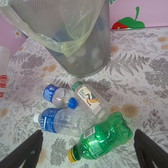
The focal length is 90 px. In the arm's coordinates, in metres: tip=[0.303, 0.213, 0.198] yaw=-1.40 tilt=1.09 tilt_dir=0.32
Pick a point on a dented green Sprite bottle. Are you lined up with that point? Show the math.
Dented green Sprite bottle: at (102, 139)
Spot straight below the gripper: (104, 143)
Error right in the picture ≈ -0.003 m
Error up in the picture ≈ 0.006 m
Picture right, in the arm's axes = (cos(yaw), sin(yaw)) = (cos(-1.40), sin(-1.40)) = (0.170, -0.985)
Picture up, in the arm's axes = (-sin(yaw), cos(yaw)) = (0.985, 0.170)
Move = error right × picture right + error up × picture up = -0.003 × (0.170, -0.985) + 0.006 × (0.985, 0.170) = (0.005, 0.004) m
New position = tip + move = (0.303, 0.213) + (0.005, 0.004) = (0.308, 0.217) m
Length of the move = √(0.005² + 0.004²) = 0.006 m
Lined up (within 0.02 m)? 0.006 < 0.02, so yes
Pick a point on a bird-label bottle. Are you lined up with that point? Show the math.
Bird-label bottle: at (89, 98)
Spot straight below the gripper: (104, 143)
Error right in the picture ≈ -0.028 m
Error up in the picture ≈ 0.093 m
Picture right, in the arm's axes = (cos(yaw), sin(yaw)) = (cos(-1.40), sin(-1.40)) = (0.170, -0.985)
Picture up, in the arm's axes = (-sin(yaw), cos(yaw)) = (0.985, 0.170)
Move = error right × picture right + error up × picture up = -0.028 × (0.170, -0.985) + 0.093 × (0.985, 0.170) = (0.087, 0.043) m
New position = tip + move = (0.303, 0.213) + (0.087, 0.043) = (0.390, 0.256) m
Length of the move = √(0.087² + 0.043²) = 0.097 m
Lined up (within 0.02 m)? 0.097 ≥ 0.02, so no
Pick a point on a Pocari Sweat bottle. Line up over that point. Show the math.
Pocari Sweat bottle: at (60, 120)
Spot straight below the gripper: (104, 143)
Error right in the picture ≈ -0.109 m
Error up in the picture ≈ 0.049 m
Picture right, in the arm's axes = (cos(yaw), sin(yaw)) = (cos(-1.40), sin(-1.40)) = (0.170, -0.985)
Picture up, in the arm's axes = (-sin(yaw), cos(yaw)) = (0.985, 0.170)
Move = error right × picture right + error up × picture up = -0.109 × (0.170, -0.985) + 0.049 × (0.985, 0.170) = (0.030, 0.116) m
New position = tip + move = (0.303, 0.213) + (0.030, 0.116) = (0.333, 0.329) m
Length of the move = √(0.030² + 0.116²) = 0.120 m
Lined up already (within 0.02 m)? 0.120 ≥ 0.02, so no
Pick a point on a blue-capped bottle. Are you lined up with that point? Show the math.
Blue-capped bottle: at (55, 95)
Spot straight below the gripper: (104, 143)
Error right in the picture ≈ -0.139 m
Error up in the picture ≈ 0.123 m
Picture right, in the arm's axes = (cos(yaw), sin(yaw)) = (cos(-1.40), sin(-1.40)) = (0.170, -0.985)
Picture up, in the arm's axes = (-sin(yaw), cos(yaw)) = (0.985, 0.170)
Move = error right × picture right + error up × picture up = -0.139 × (0.170, -0.985) + 0.123 × (0.985, 0.170) = (0.098, 0.158) m
New position = tip + move = (0.303, 0.213) + (0.098, 0.158) = (0.401, 0.371) m
Length of the move = √(0.098² + 0.158²) = 0.186 m
Lined up (within 0.02 m)? 0.186 ≥ 0.02, so no
